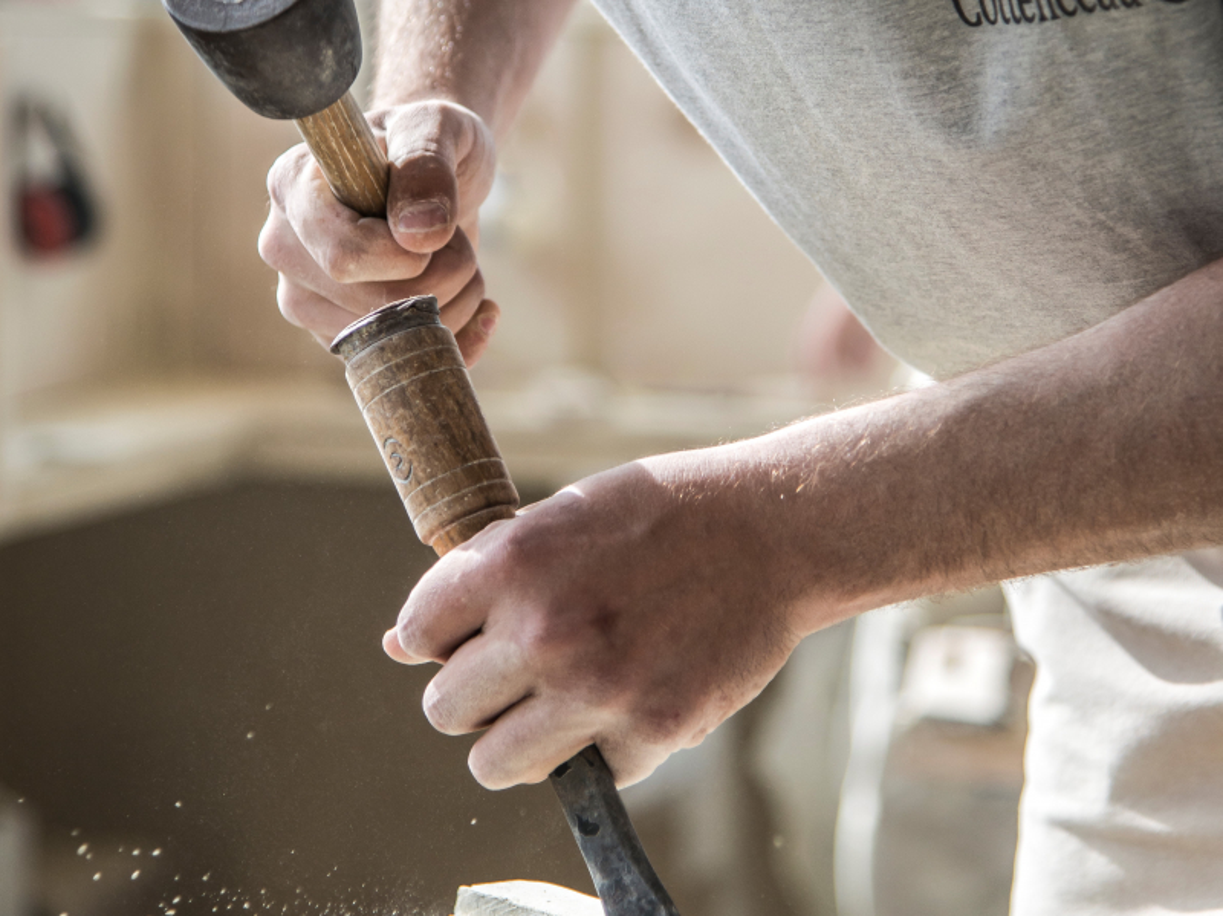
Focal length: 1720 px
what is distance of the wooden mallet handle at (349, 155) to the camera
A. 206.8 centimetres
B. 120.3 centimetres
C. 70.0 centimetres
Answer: C.
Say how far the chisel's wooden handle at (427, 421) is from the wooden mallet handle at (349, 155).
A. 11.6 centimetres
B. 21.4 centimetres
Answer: A.
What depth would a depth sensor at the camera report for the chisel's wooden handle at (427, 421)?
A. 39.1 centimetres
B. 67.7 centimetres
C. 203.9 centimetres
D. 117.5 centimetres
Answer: B.
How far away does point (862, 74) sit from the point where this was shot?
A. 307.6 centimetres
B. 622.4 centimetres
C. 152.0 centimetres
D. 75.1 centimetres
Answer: D.
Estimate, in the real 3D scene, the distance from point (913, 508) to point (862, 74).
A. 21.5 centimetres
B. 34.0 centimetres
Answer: A.
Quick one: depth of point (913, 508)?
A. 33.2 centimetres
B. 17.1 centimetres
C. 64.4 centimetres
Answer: C.
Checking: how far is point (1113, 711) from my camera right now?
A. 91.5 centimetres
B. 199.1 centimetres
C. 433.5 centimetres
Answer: A.
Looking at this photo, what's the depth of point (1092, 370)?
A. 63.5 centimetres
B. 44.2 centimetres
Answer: A.
